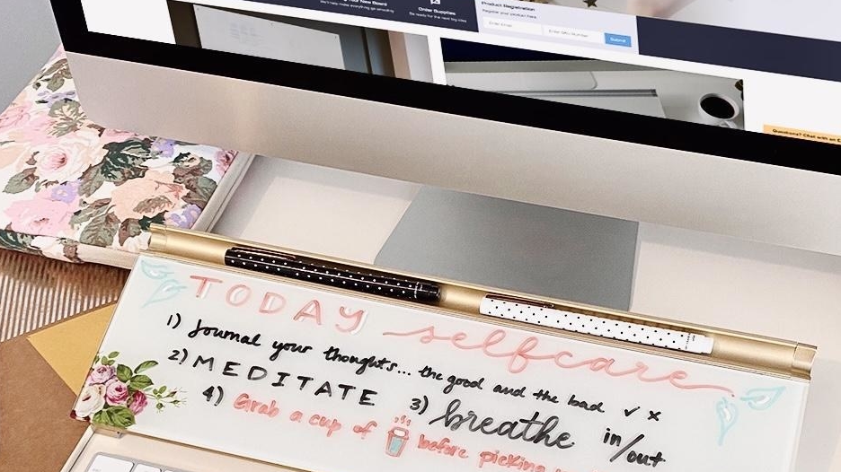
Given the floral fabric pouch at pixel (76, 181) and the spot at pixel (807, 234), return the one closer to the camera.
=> the spot at pixel (807, 234)
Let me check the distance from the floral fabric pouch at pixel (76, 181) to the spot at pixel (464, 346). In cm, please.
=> 35.2 centimetres
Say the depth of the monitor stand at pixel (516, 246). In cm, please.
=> 110.4 centimetres
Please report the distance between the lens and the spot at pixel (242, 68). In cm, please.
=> 102.3 centimetres
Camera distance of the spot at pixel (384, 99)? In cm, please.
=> 100.7 centimetres
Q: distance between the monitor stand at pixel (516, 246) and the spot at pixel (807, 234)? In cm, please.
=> 21.8 centimetres
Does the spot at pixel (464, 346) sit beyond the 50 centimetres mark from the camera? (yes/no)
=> yes
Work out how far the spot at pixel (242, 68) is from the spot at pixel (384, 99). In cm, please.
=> 10.0 centimetres
